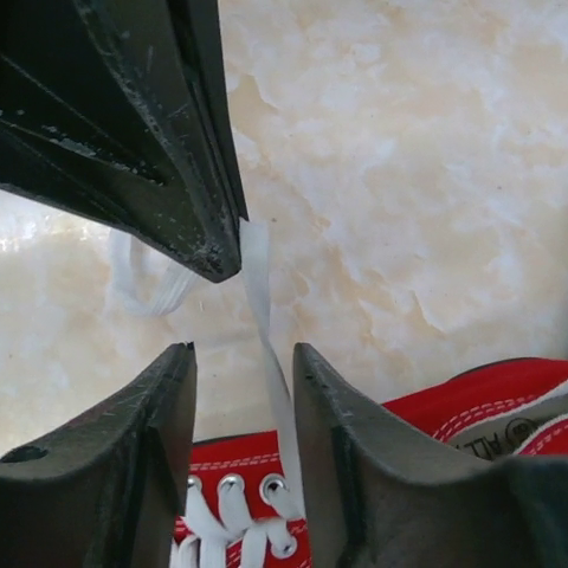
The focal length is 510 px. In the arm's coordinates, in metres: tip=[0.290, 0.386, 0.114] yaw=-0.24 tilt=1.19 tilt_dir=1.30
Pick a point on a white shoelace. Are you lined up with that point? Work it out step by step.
White shoelace: at (214, 539)
Spot straight below the gripper: (231, 396)
Offset right in the image ≈ -0.006 m
Offset up in the image ≈ -0.054 m
Image right, in the arm's axes = (cos(yaw), sin(yaw)) = (cos(-0.24), sin(-0.24)) = (0.971, -0.238)
Image up, in the arm's axes = (-sin(yaw), cos(yaw)) = (0.238, 0.971)
Move = offset right × image right + offset up × image up = -0.006 × (0.971, -0.238) + (-0.054) × (0.238, 0.971) = (-0.019, -0.051) m
Target = tip + move = (0.290, 0.386) + (-0.019, -0.051) = (0.271, 0.335) m
Length of the move = √((-0.019)² + (-0.051)²) = 0.054 m
Lined up (within 0.02 m)? 0.054 ≥ 0.02, so no
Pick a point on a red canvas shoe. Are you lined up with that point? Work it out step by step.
Red canvas shoe: at (528, 407)
Spot straight below the gripper: (231, 396)
Offset right in the image ≈ 0.096 m
Offset up in the image ≈ -0.012 m
Image right, in the arm's axes = (cos(yaw), sin(yaw)) = (cos(-0.24), sin(-0.24)) = (0.971, -0.238)
Image up, in the arm's axes = (-sin(yaw), cos(yaw)) = (0.238, 0.971)
Move = offset right × image right + offset up × image up = 0.096 × (0.971, -0.238) + (-0.012) × (0.238, 0.971) = (0.090, -0.035) m
Target = tip + move = (0.290, 0.386) + (0.090, -0.035) = (0.380, 0.351) m
Length of the move = √(0.090² + (-0.035)²) = 0.097 m
Lined up (within 0.02 m)? 0.097 ≥ 0.02, so no
